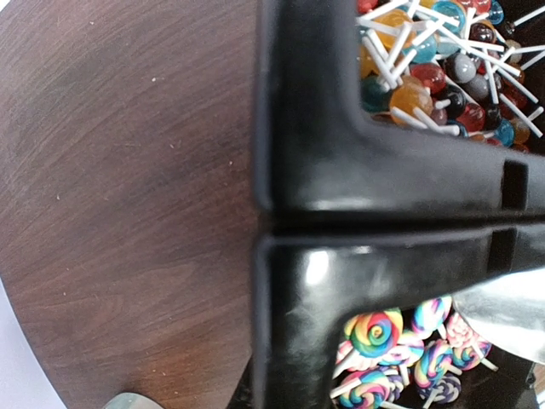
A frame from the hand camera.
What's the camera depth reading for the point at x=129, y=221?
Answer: The point at x=129, y=221 sits about 19.2 cm away.
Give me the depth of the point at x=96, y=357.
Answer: Roughly 20.4 cm from the viewpoint.
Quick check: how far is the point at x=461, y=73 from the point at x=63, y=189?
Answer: ~28.7 cm
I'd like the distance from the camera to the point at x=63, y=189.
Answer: 19.6 cm.
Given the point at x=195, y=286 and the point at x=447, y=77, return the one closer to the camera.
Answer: That would be the point at x=447, y=77.
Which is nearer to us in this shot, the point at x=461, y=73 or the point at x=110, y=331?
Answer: The point at x=461, y=73 is closest.
